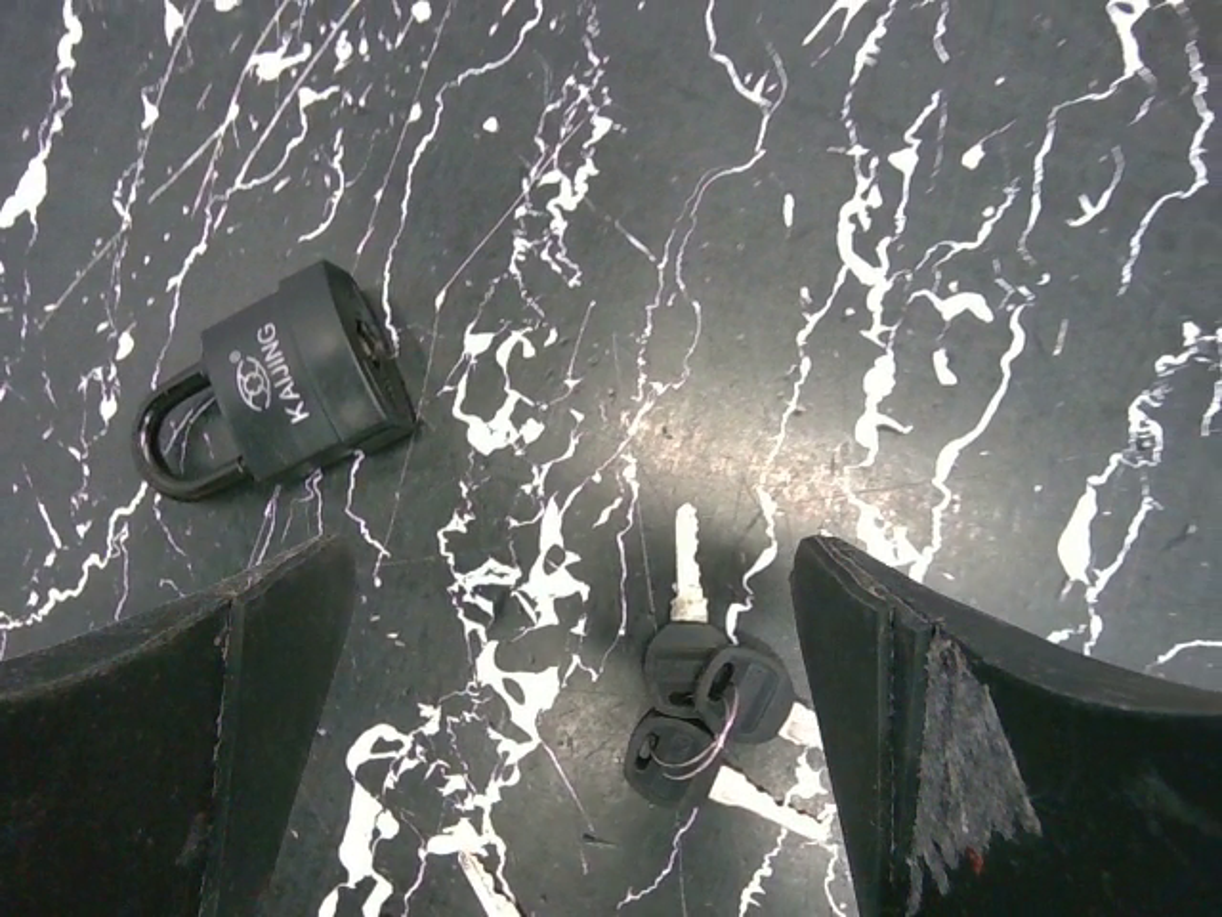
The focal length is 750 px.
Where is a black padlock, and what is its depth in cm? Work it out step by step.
Pixel: (298, 371)
Edges: (133, 446), (385, 339)
Apparent span = √((385 − 133)² + (446 − 339)²) = 274 px
Real span ≈ 8.8 cm
Depth = focal length × real span / apparent span = 750 × 8.8 / 274 = 24.1 cm
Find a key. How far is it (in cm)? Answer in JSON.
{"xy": [669, 746], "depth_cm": 22.5}
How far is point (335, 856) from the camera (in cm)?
23.7
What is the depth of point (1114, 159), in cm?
22.9
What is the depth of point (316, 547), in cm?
13.1
